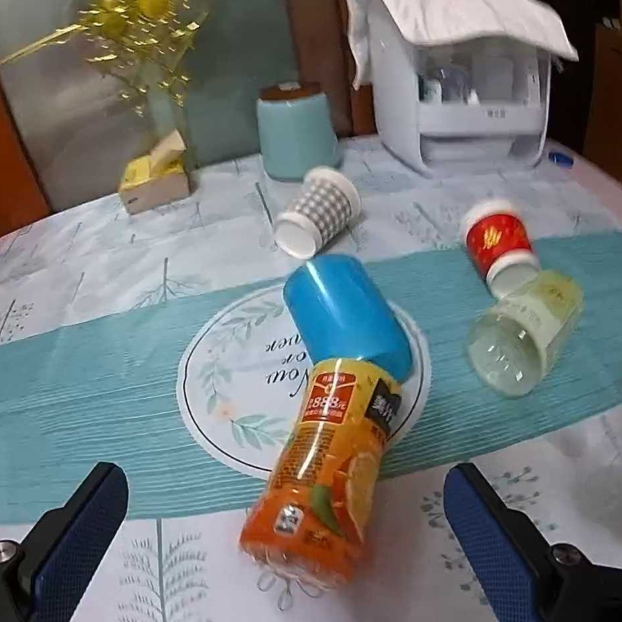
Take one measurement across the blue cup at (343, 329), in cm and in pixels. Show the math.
Physical size ≈ 6.8 cm
Edges: (307, 351), (387, 303)
Apparent size = √((387 - 307)² + (351 - 303)²) = 93 px
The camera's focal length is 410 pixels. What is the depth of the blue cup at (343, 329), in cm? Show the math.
Distance = focal length · physical size / apparent size = 410 · 6.8 / 93 = 30.0 cm
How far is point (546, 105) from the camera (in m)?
0.43
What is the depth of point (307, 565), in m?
0.17
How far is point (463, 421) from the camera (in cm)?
26.6
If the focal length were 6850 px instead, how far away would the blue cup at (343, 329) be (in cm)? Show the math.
Distance = focal length · physical size / apparent size = 6850 · 6.8 / 93 = 500.9 cm
